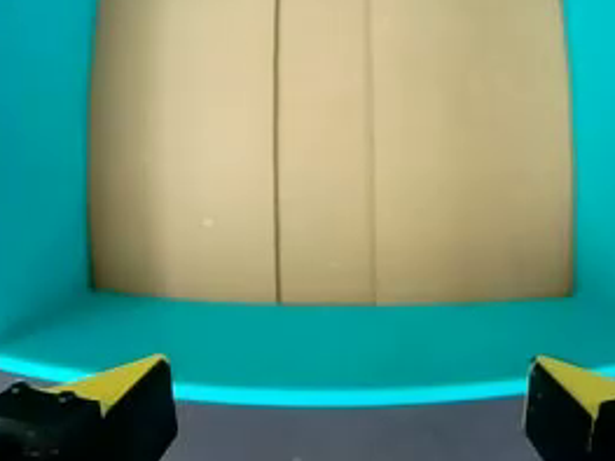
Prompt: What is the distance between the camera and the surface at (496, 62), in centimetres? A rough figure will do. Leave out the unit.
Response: 31

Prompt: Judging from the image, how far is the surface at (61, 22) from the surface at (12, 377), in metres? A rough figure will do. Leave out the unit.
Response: 0.30

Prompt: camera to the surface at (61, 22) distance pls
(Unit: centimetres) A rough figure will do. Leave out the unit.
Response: 29

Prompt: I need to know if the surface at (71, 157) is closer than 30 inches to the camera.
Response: Yes

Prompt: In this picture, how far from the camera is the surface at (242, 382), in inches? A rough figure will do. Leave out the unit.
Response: 9

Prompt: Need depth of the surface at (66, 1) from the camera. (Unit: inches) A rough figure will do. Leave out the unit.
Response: 11

